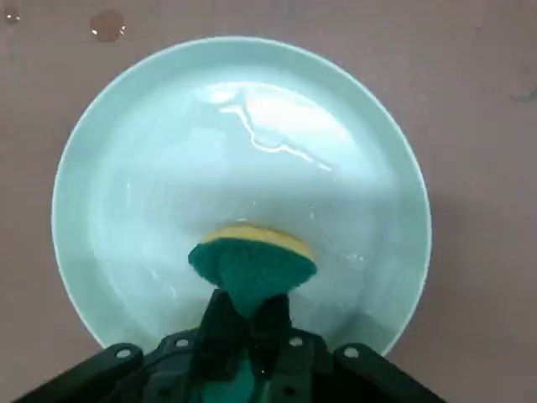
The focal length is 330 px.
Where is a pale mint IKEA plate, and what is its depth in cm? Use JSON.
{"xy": [221, 132], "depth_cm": 16.2}
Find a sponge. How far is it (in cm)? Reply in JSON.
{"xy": [258, 264], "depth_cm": 13.2}
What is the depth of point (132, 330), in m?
0.180
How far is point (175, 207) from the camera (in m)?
0.171
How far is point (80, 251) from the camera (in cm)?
17.2
